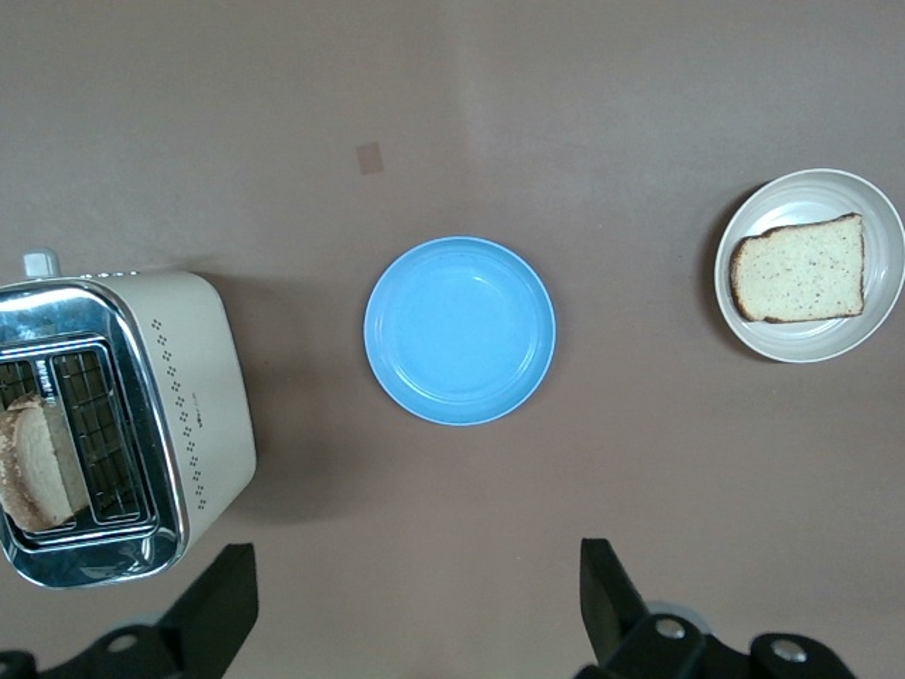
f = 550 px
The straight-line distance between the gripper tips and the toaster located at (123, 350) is 35.3 centimeters.
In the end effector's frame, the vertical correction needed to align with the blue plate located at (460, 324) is 4.7 centimeters up.
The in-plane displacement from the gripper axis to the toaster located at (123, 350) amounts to 24.3 centimeters left and 3.7 centimeters up.
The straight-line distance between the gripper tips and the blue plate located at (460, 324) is 43.0 centimeters.
